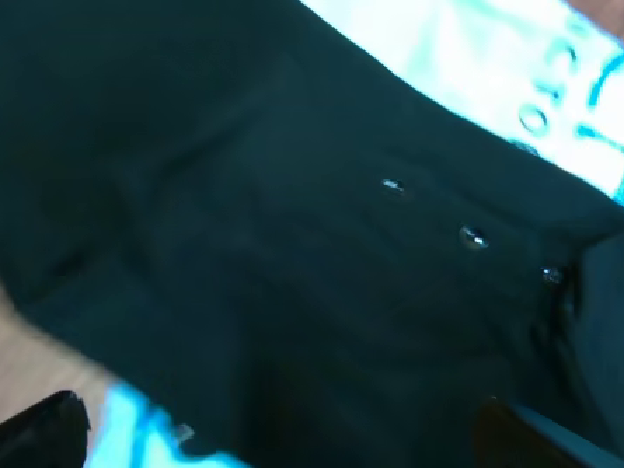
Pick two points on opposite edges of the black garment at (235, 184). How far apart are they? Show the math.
Physical size ≈ 20.7 cm
Edges: (116, 374), (333, 30)
Size in pixels = √((333 - 116)² + (374 - 30)²) = 407 px
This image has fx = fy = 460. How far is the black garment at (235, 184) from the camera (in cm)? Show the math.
Distance = focal length × physical size / size in pixels = 460 × 20.7 / 407 = 23.4 cm
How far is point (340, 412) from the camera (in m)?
0.19
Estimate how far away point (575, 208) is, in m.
0.20
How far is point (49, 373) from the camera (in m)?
0.23
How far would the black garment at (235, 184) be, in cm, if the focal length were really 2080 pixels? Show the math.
Distance = focal length × physical size / size in pixels = 2080 × 20.7 / 407 = 105.8 cm
